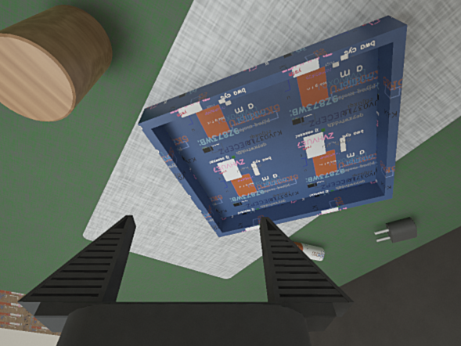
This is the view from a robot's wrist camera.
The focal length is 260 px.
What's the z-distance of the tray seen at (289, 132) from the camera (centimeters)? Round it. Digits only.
23

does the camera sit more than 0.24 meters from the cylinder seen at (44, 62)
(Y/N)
N

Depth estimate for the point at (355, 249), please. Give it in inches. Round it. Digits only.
15

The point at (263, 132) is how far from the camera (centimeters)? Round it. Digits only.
23

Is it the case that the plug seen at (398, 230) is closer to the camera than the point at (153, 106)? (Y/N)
N

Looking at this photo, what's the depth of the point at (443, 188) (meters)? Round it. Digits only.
0.29

